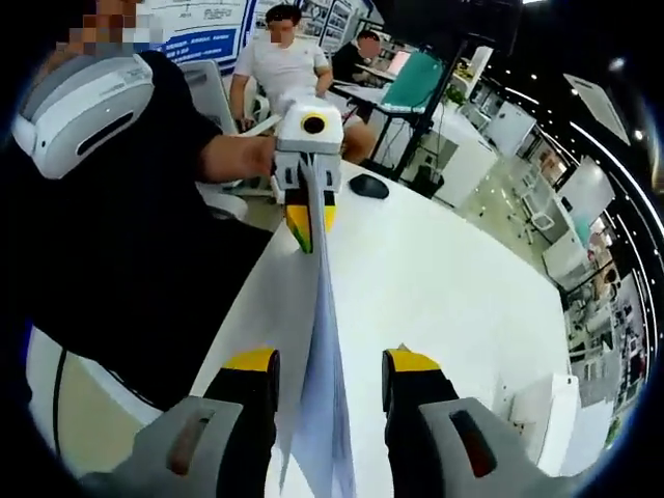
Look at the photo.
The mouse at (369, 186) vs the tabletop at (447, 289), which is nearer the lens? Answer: The tabletop
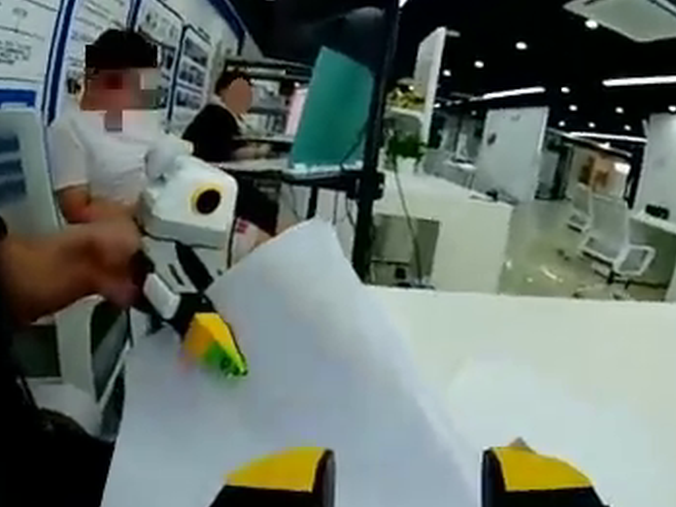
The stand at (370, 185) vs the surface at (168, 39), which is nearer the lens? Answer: The stand at (370, 185)
